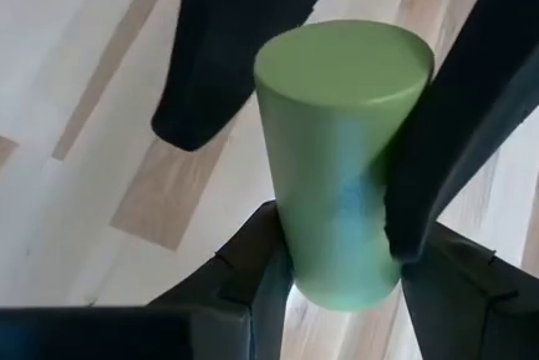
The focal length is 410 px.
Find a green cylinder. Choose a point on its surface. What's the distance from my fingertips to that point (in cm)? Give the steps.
Where the fingertips would meet: pixel (345, 222), depth ≈ 10.9 cm
Green cylinder: pixel (339, 162), depth ≈ 6.0 cm
Forward = object depth - fingertip depth = 6.0 - 10.9 = -4.9 cm
Right of the fingertips ≈ -0.6 cm
Down from the fingertips ≈ -1.7 cm
Straight-line distance = √(forward² + right² + down²) = √((-4.9)² + (-0.6)² + (-1.7)²) = 5.2 cm
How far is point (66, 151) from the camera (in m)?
0.262
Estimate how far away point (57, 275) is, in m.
0.245
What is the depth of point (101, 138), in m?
0.270
